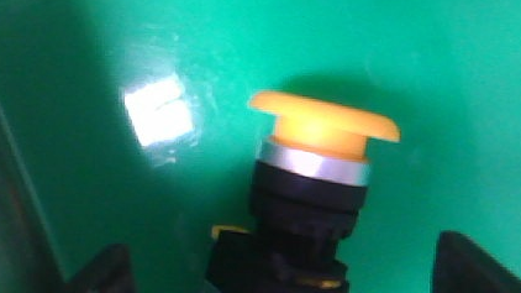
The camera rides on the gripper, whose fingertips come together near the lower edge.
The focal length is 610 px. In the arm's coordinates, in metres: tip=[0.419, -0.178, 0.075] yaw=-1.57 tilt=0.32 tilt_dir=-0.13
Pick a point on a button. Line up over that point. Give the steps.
Button: at (312, 173)
Going straight down, the gripper lands at: (290, 265)
Offset right in the image ≈ 0.005 m
Offset up in the image ≈ 0.019 m
Image right, in the arm's axes = (cos(yaw), sin(yaw)) = (cos(-1.57), sin(-1.57)) = (0.001, -1.000)
Image up, in the arm's axes = (-sin(yaw), cos(yaw)) = (1.000, 0.001)
Move = offset right · image right + offset up · image up = 0.005 · (0.001, -1.000) + 0.019 · (1.000, 0.001) = (0.019, -0.005) m
New position = tip + move = (0.419, -0.178) + (0.019, -0.005) = (0.438, -0.183) m
Length of the move = √(0.019² + (-0.005)²) = 0.01965 m
Already lined up (within 0.02 m)? 0.01965 < 0.02, so yes
